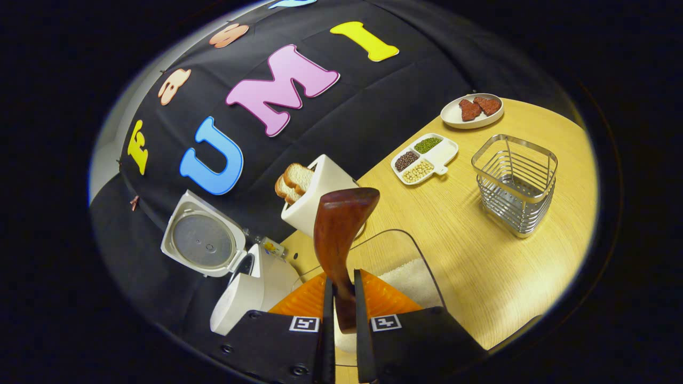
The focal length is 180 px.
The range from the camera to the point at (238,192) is 67 cm.
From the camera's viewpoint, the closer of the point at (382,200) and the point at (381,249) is the point at (381,249).
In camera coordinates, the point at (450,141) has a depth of 32 cm.
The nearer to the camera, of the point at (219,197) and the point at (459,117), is the point at (459,117).
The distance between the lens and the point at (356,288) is 11 cm.
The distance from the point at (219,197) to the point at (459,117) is 99 cm.
